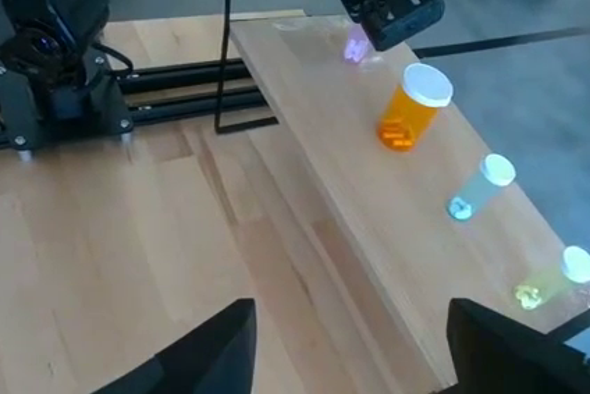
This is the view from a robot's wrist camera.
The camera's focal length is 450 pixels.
If the orange bottle located at (425,91) and the yellowish bottle located at (555,280) swapped places, would the orange bottle located at (425,91) end up farther right in the picture? -> Yes.
If a tool sweeps the orange bottle located at (425,91) rightward in the camera image, does the orange bottle located at (425,91) get closer to the yellowish bottle located at (555,280)? -> Yes.
Which side of the photo, bottom or top, should a crop start from so that the cap located at (500,171) disappears before the yellowish bottle located at (555,280)? -> Top.
To get the cap located at (500,171) centred in the shot as soon as possible, should the camera turn left or right? -> Right.
